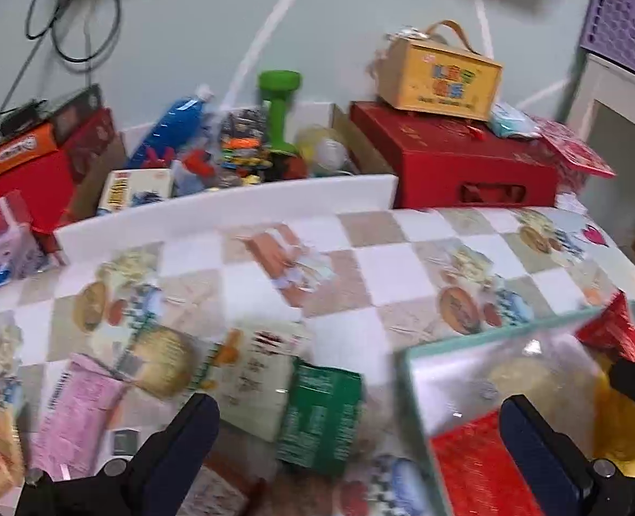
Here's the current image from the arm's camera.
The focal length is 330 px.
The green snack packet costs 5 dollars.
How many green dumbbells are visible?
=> Just one.
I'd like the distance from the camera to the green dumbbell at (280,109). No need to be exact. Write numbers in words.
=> fifty-four centimetres
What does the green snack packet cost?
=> The green snack packet costs 5 dollars.
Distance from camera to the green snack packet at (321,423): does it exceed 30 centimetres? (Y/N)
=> N
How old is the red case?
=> Can't tell from the photo.
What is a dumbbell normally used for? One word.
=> Exercise
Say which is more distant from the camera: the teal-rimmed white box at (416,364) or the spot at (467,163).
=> the spot at (467,163)
